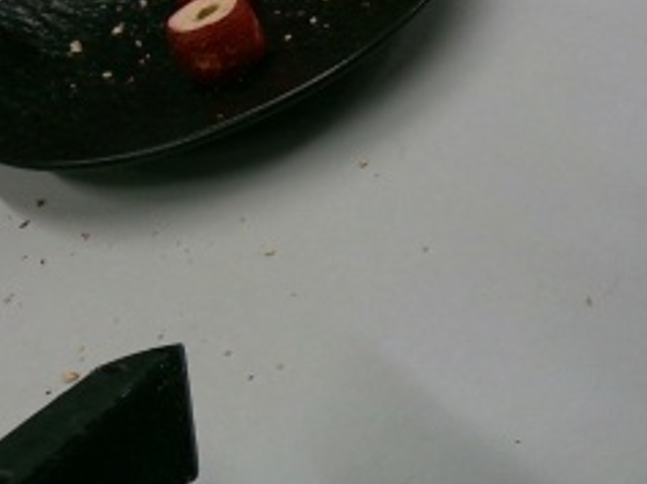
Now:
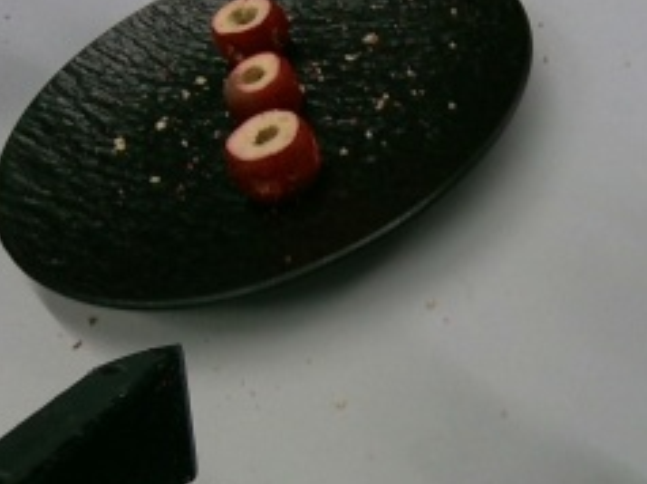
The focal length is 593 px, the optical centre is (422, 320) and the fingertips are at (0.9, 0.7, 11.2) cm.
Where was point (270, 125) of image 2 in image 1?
[211, 4]
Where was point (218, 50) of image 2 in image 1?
out of view
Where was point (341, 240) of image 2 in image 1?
[274, 93]
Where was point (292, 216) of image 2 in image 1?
[232, 91]
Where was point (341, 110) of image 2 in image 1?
[289, 4]
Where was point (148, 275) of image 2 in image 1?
[88, 145]
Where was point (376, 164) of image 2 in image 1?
[317, 43]
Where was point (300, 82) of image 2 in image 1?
out of view
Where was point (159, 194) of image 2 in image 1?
[109, 87]
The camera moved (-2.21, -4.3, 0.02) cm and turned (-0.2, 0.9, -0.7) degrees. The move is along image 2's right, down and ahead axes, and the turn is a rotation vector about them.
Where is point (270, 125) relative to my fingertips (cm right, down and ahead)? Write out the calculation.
Match in image 1: (211, 4)
Lens distortion: small
Corrected for the turn = (211, 4) rotated by (0.2, -0.9, 0.7) degrees = (204, -3)
Disparity in y = -3 - 125 = -128 px
Pixels from centre = -3 - 320 = -323 px
Depth = (focal length · move down - pixels from centre · move ahead) / disparity = (593 · (-4.3) - (-323) · 0.02) / (-128) = (-2549.9 - (-6.46)) / (-128) = -2543.44 / (-128) = 19.9 cm
Right of the camera = (x - centre x) · depth / focal length = (270 - 422) · 19.9 / 593 = -5.1 cm
Down from the camera = (y - centre y) · depth / focal length = (125 - 320) · 19.9 / 593 = -6.5 cm
From the fingertips = (right, down, depth) - fingertips = (-5.1, -6.5, 19.9) - (0.9, 0.7, 11.2) = (-6.0, -7.2, 8.7) cm
Between the fingers? no
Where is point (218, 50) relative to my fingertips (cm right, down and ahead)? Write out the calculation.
Match in image 1: out of view, so can't triangulate
Depth by eye ≈ 26.5 cm
Right of the camera ≈ -9.2 cm
Down from the camera ≈ -12.2 cm
From the fingertips = (right, down, depth) - fingertips = (-9.2, -12.2, 26.5) - (0.9, 0.7, 11.2) = (-10.1, -12.9, 15.3) cm
Between the fingers? no
